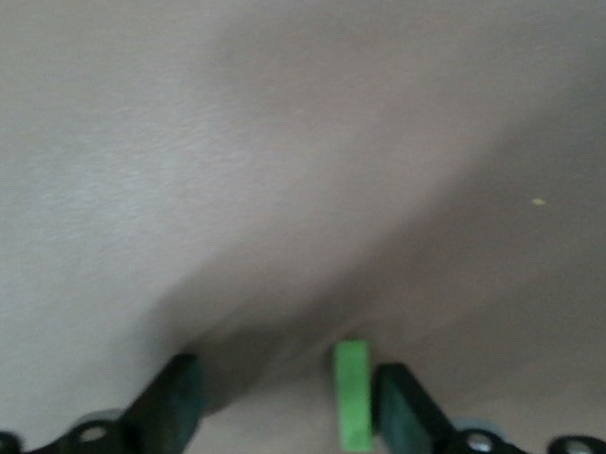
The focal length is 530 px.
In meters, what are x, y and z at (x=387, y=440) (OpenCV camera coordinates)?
(0.023, 0.057, 0.146)

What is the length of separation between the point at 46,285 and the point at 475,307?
11.9 centimetres

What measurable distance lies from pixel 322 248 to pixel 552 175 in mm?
62

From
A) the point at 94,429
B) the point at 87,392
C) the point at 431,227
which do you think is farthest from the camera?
the point at 87,392

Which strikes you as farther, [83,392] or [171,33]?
[83,392]

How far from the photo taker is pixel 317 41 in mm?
128

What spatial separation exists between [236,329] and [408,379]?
0.048 m

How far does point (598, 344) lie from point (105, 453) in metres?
0.123

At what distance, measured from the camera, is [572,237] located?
134 mm

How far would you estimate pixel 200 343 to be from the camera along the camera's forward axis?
0.153m

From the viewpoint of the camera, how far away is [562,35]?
0.400 ft

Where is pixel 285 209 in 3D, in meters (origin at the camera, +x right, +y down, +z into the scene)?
(-0.004, -0.005, 0.140)

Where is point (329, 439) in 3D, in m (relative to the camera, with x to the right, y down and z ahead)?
(0.008, 0.061, 0.157)

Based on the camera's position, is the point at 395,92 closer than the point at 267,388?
Yes

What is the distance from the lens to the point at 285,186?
0.456ft

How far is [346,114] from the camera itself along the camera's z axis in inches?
5.21

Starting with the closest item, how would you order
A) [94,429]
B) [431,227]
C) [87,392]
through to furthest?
[94,429], [431,227], [87,392]

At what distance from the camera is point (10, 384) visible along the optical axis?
0.535 feet

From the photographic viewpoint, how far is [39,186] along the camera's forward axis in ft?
0.479

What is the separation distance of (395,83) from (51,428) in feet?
0.464

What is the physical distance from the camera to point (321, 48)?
12.9cm

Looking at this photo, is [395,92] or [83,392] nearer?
[395,92]

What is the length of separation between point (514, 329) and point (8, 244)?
0.461 ft
